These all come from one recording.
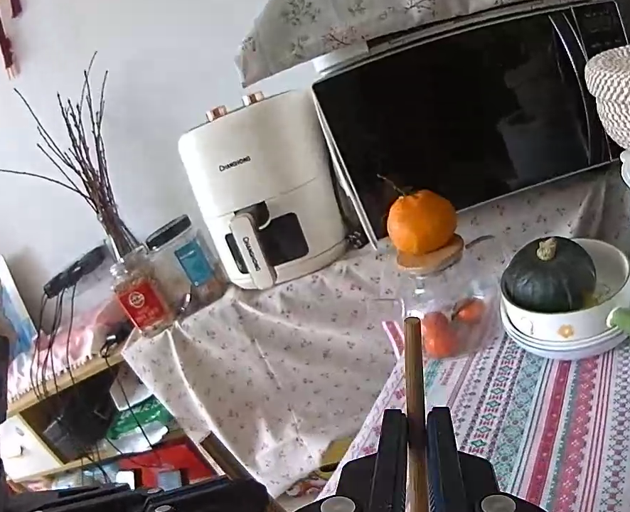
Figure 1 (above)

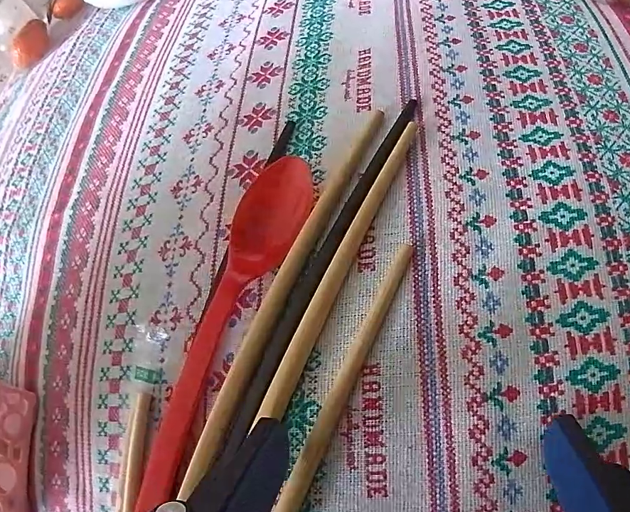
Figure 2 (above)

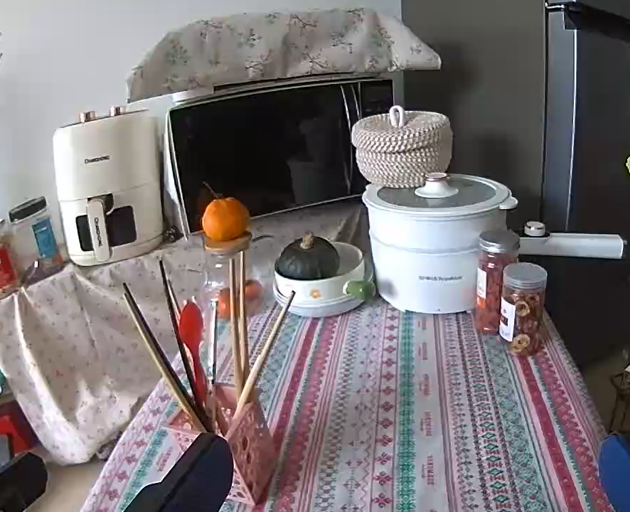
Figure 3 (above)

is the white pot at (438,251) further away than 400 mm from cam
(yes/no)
yes
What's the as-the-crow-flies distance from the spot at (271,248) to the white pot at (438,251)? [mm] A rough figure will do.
332 mm
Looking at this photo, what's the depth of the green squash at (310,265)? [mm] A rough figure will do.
That's 701 mm.
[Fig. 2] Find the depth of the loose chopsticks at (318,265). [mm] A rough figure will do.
Roughly 146 mm.
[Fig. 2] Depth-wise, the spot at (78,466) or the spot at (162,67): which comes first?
Looks like the spot at (78,466).
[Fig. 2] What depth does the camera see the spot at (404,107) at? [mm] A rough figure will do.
165 mm, roughly.
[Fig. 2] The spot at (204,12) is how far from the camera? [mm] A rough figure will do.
255 mm from the camera.
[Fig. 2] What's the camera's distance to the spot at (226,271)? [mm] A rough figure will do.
About 152 mm.
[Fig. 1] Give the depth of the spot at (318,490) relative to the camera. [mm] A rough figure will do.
Maybe 797 mm.
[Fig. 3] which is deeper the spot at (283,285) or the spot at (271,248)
The farther one is the spot at (271,248).
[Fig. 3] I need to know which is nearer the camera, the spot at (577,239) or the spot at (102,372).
Looks like the spot at (577,239).
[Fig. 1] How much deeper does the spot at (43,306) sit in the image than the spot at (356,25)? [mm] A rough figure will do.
By about 548 mm.
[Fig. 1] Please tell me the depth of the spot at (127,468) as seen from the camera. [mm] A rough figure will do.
Roughly 955 mm.
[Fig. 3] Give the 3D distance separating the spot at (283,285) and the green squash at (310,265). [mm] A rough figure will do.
My estimate is 54 mm.
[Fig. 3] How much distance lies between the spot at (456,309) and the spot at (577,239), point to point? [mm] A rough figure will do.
Just about 238 mm.
